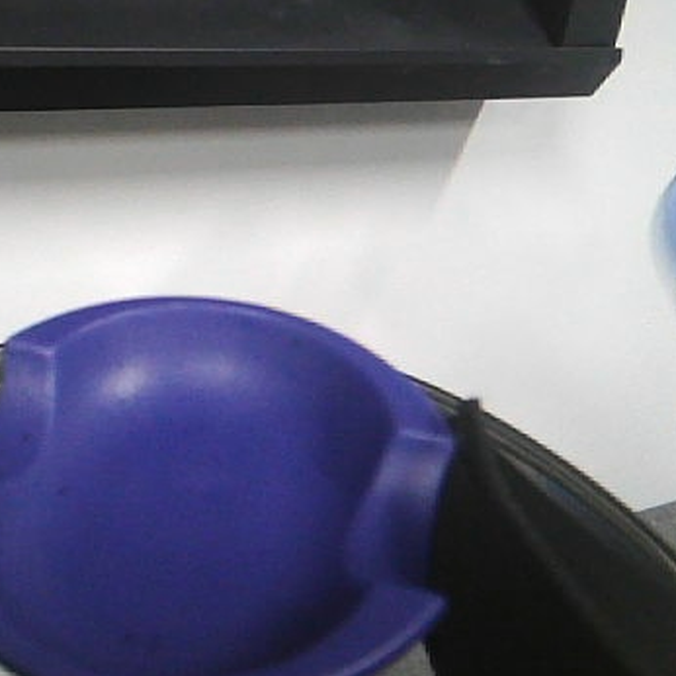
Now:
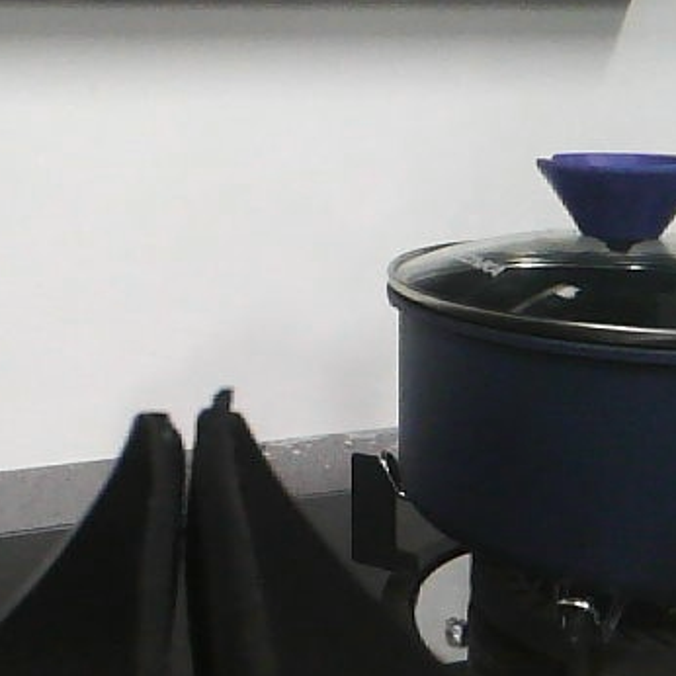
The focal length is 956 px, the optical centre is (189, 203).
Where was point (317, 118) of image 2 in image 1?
[59, 291]
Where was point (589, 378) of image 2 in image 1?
out of view
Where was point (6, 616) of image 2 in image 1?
on the gripper
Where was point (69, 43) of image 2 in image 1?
out of view
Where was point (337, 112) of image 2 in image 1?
[88, 280]
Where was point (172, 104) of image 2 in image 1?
out of view
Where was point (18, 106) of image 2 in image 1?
out of view
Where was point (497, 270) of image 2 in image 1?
out of view
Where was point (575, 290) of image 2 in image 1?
out of view
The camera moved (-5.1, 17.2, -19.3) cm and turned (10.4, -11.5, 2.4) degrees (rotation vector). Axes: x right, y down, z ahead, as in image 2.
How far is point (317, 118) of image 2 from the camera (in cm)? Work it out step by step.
Match in image 1: (59, 291)
Lens distortion: small
Corrected for the turn = (59, 291) rotated by (-10.4, 11.5, -2.4) degrees = (259, 472)
Disparity in y = 472 - 118 = 354 px
Pixels from centre = 472 - 203 = 269 px
Depth = (focal length * move down - pixels from centre * move ahead) / disparity = (956 * 17.2 - 269 * (-19.3)) / 354 = (16443.2 - (-5191.7)) / 354 = 21634.9 / 354 = 61.1 cm
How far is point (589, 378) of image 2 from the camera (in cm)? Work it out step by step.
Match in image 1: out of view, so can't triangulate
Estimated depth ≈ 29.3 cm
